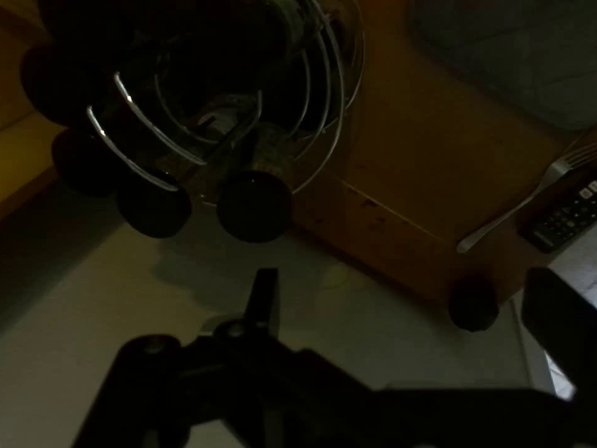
camera-to-spot at (589,256) distance: 138cm
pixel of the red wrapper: can't see any red wrapper
the spot at (489,248) depth (from camera): 52cm
